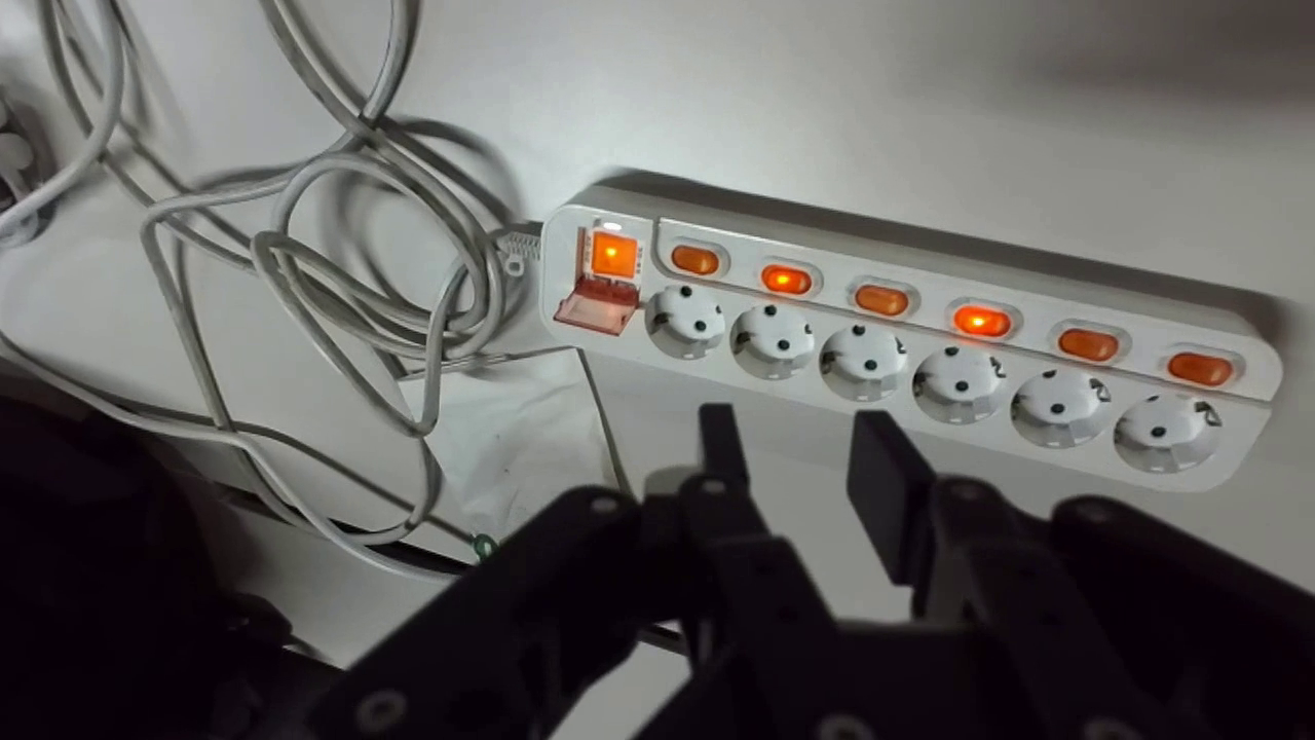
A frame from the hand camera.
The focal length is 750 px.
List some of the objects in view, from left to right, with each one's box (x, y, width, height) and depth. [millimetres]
1. gray cable: [0, 0, 125, 235]; 428 mm
2. gray cable: [0, 331, 450, 252]; 541 mm
3. gray cable: [253, 231, 206, 207]; 368 mm
4. gray cable: [261, 0, 243, 357]; 387 mm
5. white power strip: [540, 187, 742, 304]; 312 mm

